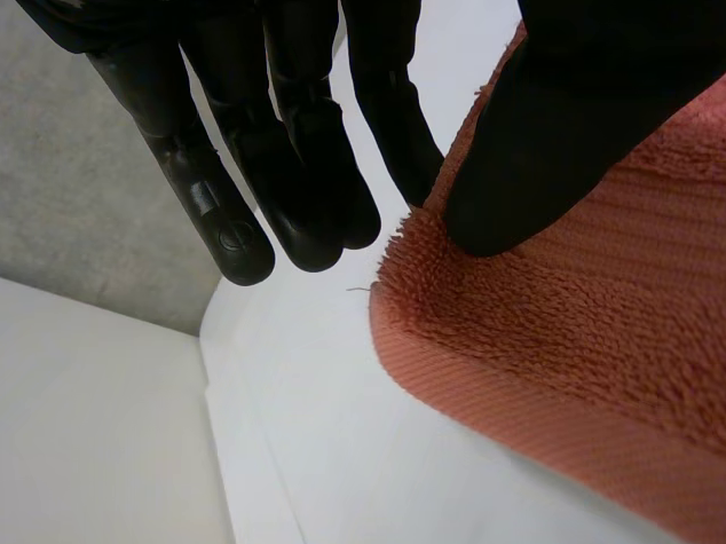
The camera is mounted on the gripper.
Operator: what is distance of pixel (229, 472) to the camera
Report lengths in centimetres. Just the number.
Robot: 38.9
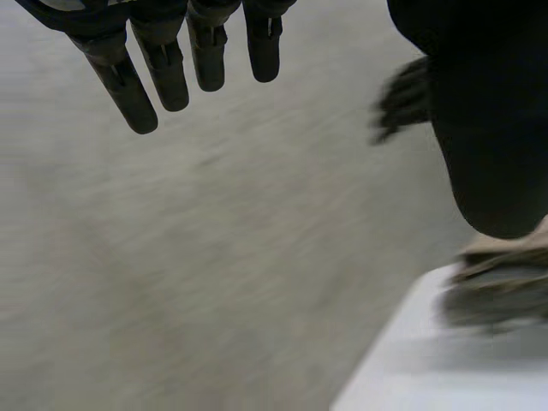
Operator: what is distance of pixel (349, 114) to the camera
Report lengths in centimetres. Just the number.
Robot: 104.7
